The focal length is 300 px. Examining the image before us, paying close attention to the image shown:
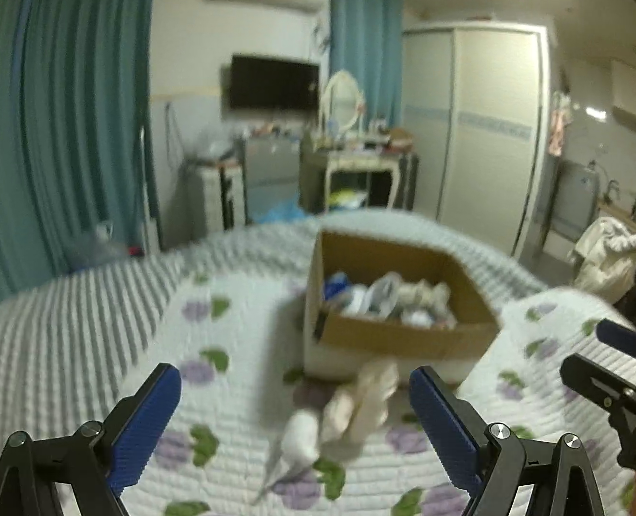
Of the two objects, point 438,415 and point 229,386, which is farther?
point 229,386

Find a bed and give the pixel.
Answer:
[31,328]

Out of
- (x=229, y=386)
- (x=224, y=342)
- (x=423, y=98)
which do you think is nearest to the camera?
(x=229, y=386)

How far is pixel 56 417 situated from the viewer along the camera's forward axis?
7.35 inches

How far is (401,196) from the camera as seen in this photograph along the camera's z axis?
2526 mm

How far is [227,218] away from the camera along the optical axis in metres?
1.75

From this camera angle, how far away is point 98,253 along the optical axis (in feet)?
4.01

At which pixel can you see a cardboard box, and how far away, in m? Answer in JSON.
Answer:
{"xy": [396, 299], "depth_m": 0.351}

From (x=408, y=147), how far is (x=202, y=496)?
2628mm

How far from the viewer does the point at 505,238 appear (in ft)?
6.76

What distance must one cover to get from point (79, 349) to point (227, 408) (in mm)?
215

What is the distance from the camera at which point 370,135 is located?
234.3cm

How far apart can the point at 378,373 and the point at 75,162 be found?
209.8 cm

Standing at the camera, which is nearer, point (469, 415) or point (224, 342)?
point (469, 415)

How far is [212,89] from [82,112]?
90.3cm

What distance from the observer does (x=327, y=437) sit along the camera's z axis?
0.745ft

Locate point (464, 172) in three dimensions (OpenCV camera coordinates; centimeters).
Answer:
(126.2, -75.4, 225.6)

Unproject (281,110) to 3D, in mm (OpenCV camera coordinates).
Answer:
(-254, -1119, 2019)

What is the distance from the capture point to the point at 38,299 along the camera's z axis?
0.34m
